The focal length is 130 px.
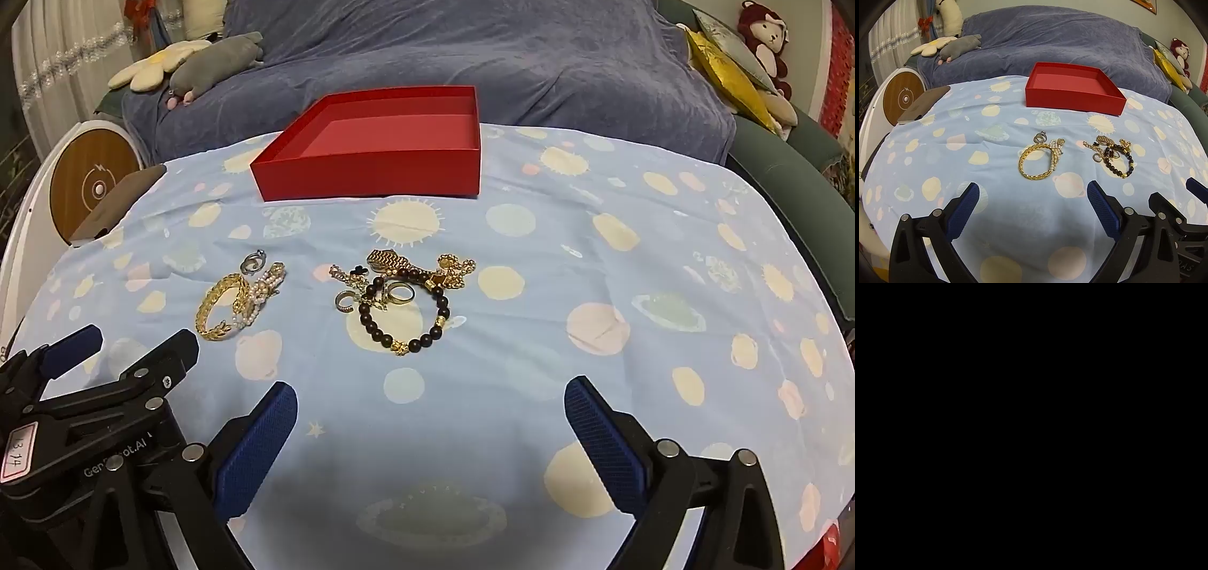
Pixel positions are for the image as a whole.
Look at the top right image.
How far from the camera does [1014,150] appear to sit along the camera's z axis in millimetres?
222

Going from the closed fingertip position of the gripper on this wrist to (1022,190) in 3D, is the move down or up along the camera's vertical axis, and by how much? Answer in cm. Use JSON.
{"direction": "down", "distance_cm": 2.6}

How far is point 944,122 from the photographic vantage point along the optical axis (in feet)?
0.920

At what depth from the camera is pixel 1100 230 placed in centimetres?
13.6

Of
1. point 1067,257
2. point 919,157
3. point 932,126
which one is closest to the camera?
point 1067,257

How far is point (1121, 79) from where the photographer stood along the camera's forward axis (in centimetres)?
70.9

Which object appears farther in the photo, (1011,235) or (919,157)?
(919,157)

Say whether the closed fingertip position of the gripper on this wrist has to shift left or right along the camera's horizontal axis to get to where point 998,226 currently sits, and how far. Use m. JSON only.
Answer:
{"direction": "left", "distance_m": 0.045}

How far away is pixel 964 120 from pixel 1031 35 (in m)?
1.103

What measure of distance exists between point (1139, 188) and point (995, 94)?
0.401 metres

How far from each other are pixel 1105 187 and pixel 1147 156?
0.142 m

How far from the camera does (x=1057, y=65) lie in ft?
1.371

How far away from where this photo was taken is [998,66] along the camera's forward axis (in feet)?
2.503

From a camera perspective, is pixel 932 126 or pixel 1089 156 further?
pixel 932 126

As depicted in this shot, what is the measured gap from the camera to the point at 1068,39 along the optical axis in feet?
2.858

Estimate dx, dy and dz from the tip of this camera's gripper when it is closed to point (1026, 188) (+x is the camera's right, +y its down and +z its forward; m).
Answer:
(-0.011, 0.023, 0.050)

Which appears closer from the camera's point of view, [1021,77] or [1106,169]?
[1106,169]

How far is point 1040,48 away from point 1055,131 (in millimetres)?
903

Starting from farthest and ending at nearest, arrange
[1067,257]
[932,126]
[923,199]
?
[932,126] → [923,199] → [1067,257]

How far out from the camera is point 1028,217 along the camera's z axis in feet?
0.502

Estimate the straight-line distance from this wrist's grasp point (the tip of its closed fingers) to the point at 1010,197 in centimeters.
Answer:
6.1

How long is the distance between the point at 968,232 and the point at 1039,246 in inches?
3.64

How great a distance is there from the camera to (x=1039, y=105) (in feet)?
0.979

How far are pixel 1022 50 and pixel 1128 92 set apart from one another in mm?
756

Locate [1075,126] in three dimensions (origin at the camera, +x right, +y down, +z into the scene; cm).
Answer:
(8.1, -3.8, 25.9)

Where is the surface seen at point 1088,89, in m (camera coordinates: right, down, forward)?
(0.169, -0.179, 0.373)

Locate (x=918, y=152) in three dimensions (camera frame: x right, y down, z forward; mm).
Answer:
(-259, 13, 219)
